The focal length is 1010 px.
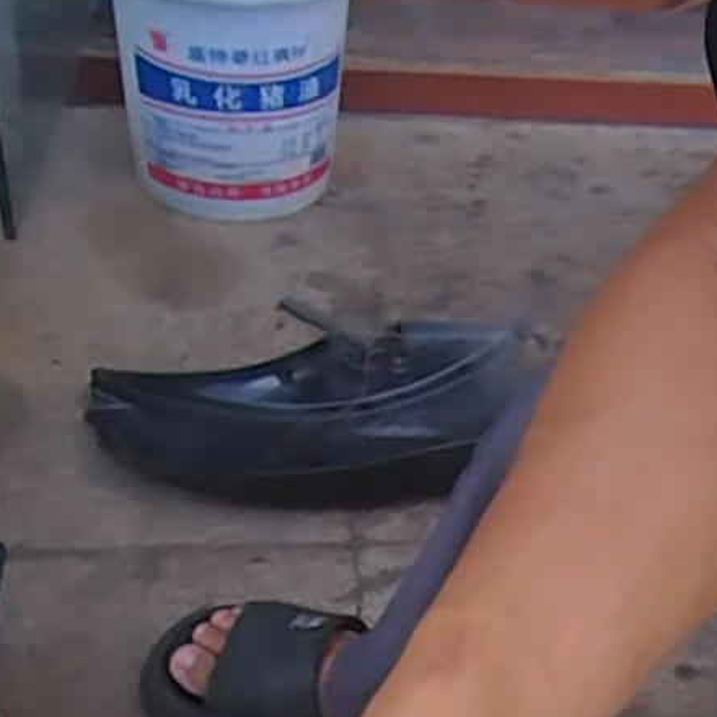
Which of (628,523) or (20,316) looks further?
(20,316)

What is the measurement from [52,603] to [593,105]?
1.02m

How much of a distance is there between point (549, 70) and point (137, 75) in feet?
2.00

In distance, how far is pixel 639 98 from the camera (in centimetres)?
144.8

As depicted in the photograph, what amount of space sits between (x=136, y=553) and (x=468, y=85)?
0.84 meters

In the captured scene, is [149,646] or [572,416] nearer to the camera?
[572,416]

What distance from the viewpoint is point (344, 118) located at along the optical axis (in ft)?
4.26

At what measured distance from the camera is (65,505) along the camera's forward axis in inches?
34.35

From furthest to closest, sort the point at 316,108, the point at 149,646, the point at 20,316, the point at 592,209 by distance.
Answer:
the point at 592,209 → the point at 316,108 → the point at 20,316 → the point at 149,646

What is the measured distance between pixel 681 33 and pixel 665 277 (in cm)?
130.6

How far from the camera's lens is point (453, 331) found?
1012mm

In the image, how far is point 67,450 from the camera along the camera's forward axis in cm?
92.7

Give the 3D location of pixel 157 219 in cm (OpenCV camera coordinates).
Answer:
(-23.1, -16.1, 117.4)

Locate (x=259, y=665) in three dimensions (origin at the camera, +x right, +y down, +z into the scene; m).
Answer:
(-0.069, 0.215, 0.713)

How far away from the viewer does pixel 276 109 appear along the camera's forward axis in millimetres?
1119

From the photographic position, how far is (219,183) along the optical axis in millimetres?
1174

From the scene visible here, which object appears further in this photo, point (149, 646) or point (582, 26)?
point (582, 26)

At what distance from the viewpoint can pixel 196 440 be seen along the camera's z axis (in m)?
0.92

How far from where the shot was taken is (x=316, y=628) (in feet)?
2.35

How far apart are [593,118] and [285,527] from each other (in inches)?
33.15

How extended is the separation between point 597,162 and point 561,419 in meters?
1.16

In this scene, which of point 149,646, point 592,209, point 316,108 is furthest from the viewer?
point 592,209

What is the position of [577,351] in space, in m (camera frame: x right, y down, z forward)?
(0.070, -0.002, 0.320)
